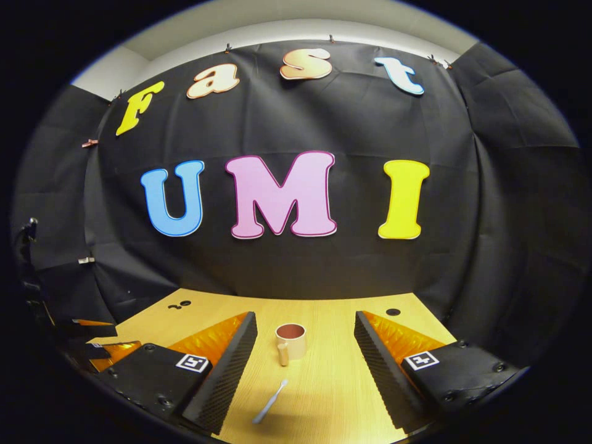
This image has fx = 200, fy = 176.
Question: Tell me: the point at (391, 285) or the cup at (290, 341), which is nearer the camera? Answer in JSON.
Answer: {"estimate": "cup at (290, 341)"}

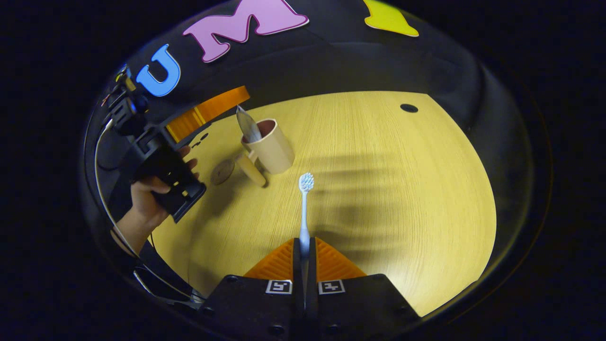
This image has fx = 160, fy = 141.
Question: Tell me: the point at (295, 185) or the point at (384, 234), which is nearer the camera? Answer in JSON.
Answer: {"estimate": "point at (384, 234)"}

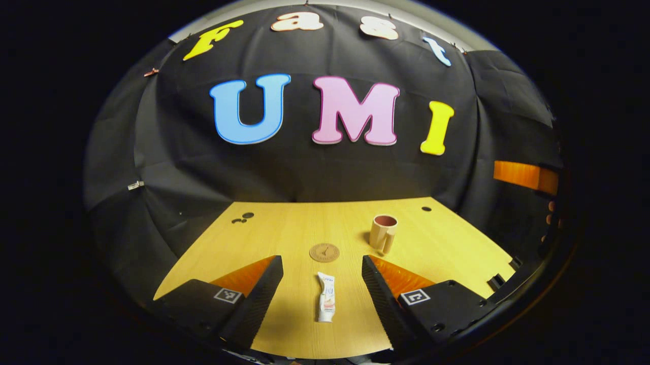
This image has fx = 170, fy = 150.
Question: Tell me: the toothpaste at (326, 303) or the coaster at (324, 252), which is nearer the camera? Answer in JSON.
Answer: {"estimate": "toothpaste"}

